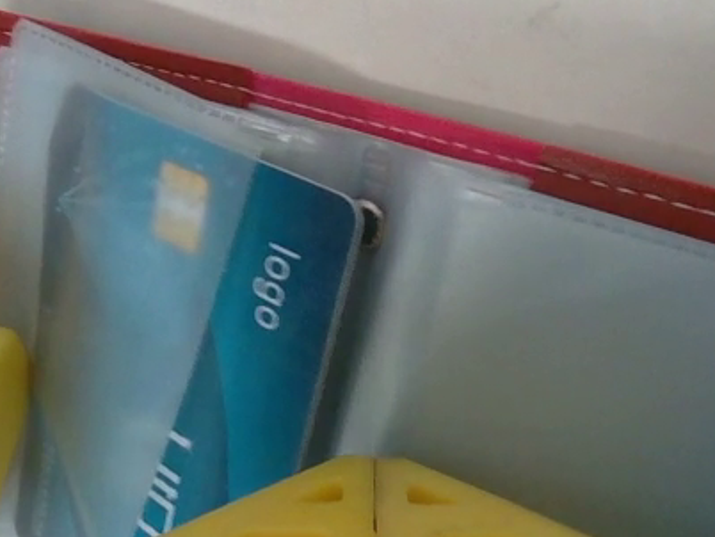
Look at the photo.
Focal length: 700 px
<question>Give me the depth of the point at x=148, y=114. In inches, please. Reply in plain English.</question>
<answer>Roughly 3.7 inches from the viewpoint.</answer>
<question>What's the 3D distance the point at x=433, y=409 to the point at x=100, y=6 (inches)? Reply in plain English.</question>
<answer>Estimated: 3.4 inches.</answer>
<question>Roughly how much farther back than the point at x=422, y=95 is the point at x=100, y=6 (inches)? Reply in plain English.</question>
<answer>by 1.0 inches</answer>
<question>The point at x=433, y=409 is less than 2 inches from camera, true?</question>
<answer>No.</answer>
<question>What is the true 3D distance from the point at x=386, y=64 to the point at x=148, y=114 (inches)? Reply in plain English.</question>
<answer>About 1.3 inches.</answer>
<question>How far into the scene is the point at x=386, y=64, counting from the camera (inches)? Reply in plain English.</question>
<answer>It's roughly 3.7 inches from the lens.</answer>
<question>Can you tell how far the point at x=159, y=205 is from the camera (inches)? Reply in plain English.</question>
<answer>3.8 inches from the camera.</answer>
<question>the depth at the point at x=534, y=354 (inches)? Reply in plain English.</question>
<answer>I'd estimate 3.3 inches.</answer>
